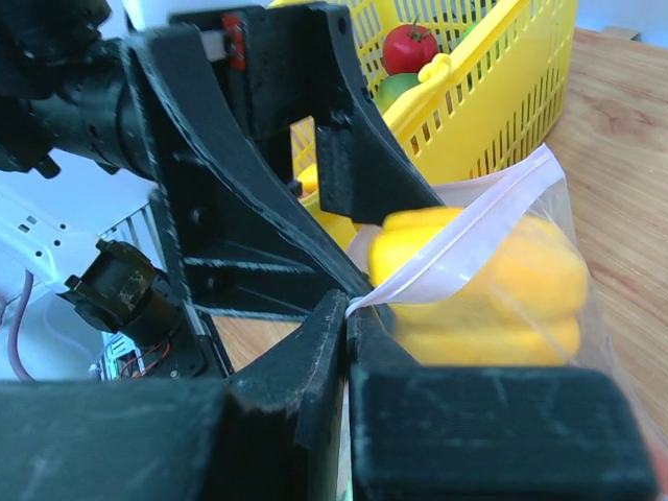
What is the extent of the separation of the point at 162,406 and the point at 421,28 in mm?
663

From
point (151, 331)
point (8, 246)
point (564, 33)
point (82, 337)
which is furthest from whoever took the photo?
point (82, 337)

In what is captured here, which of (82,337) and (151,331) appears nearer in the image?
(151,331)

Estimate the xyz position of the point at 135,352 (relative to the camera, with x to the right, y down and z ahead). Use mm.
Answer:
(-255, 131, 596)

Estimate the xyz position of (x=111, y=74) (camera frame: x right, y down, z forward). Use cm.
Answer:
(-9.2, -7.3, 19.1)

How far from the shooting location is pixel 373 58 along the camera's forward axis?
0.641 metres

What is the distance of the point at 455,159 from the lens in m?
0.363

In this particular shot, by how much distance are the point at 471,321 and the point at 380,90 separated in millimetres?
486

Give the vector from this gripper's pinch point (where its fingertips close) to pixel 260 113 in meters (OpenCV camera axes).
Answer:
(-0.034, -0.072, 0.033)

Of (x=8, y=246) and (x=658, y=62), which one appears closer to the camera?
(x=8, y=246)

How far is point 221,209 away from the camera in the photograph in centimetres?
15.9

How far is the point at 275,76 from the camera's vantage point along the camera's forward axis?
0.185 meters

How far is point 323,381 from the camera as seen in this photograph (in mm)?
82

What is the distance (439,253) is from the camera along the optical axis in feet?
0.464

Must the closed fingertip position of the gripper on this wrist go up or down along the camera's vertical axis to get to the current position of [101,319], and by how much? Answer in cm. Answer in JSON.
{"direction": "down", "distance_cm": 5.7}

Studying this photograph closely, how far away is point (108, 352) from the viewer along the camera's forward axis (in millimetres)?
615

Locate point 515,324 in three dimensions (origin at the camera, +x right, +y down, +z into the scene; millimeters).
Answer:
(61, 25, 147)

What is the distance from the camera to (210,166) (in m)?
0.139

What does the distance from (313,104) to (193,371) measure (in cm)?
41.1

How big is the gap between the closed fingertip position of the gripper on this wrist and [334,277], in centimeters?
1.0

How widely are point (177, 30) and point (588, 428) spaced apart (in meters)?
0.138

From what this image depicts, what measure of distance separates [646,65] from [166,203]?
675 millimetres

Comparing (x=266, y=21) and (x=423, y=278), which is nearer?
(x=423, y=278)

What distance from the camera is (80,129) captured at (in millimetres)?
206

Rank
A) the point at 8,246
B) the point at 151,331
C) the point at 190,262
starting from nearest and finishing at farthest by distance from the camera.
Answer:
1. the point at 190,262
2. the point at 8,246
3. the point at 151,331

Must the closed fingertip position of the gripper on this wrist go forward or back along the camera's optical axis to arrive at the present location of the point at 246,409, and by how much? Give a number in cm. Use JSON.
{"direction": "back", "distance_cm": 10.7}
